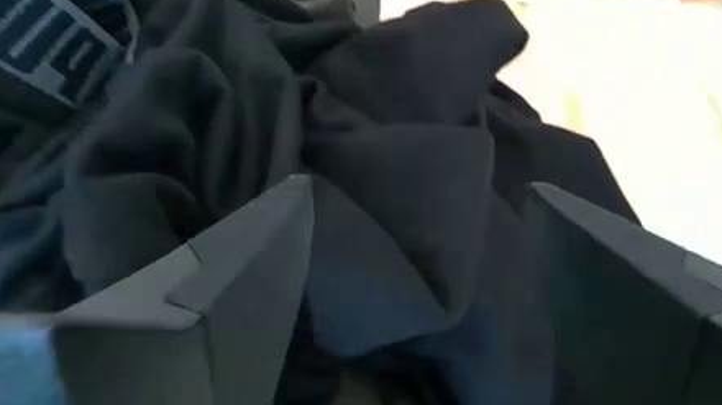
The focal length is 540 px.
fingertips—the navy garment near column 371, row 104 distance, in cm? Roughly 9.9cm.
